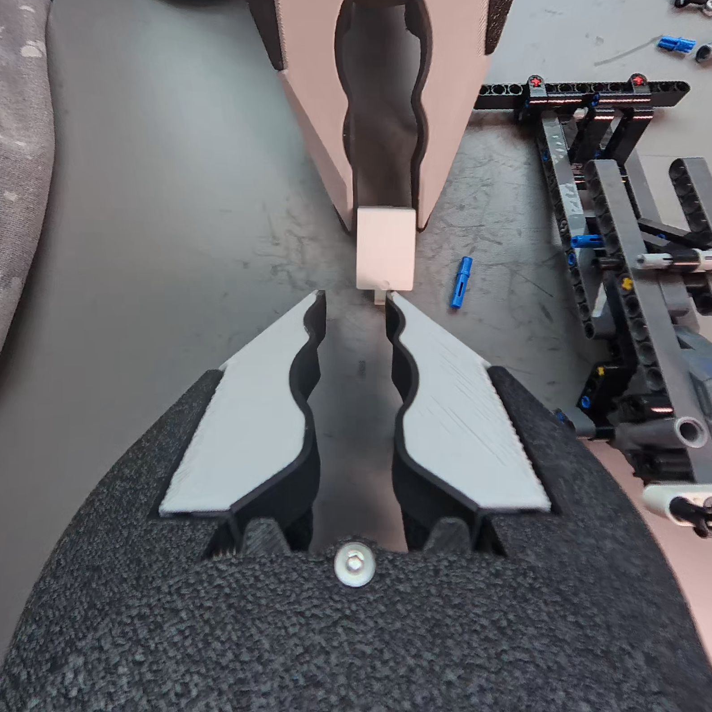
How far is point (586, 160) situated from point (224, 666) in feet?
0.676

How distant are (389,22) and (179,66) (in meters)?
0.115

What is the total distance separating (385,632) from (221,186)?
0.183m

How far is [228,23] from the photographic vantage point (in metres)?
0.183

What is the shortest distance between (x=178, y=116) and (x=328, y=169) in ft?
0.323

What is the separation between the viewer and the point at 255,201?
0.554ft

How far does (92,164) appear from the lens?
17.2 centimetres

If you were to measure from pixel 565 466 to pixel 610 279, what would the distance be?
105mm

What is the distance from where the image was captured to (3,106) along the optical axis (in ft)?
0.512

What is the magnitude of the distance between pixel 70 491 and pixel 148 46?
0.221m

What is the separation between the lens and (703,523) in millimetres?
82

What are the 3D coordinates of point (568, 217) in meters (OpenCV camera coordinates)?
(0.091, -0.060, 0.149)

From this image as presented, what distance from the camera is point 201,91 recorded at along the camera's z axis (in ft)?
0.582

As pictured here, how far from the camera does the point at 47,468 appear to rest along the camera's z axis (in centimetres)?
15.2

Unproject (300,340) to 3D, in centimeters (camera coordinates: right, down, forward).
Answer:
(-1.6, -0.5, 10.5)

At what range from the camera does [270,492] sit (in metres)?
0.068

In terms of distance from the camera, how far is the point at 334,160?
13.5cm

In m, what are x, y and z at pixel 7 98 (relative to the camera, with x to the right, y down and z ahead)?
(-0.159, -0.119, 0.158)
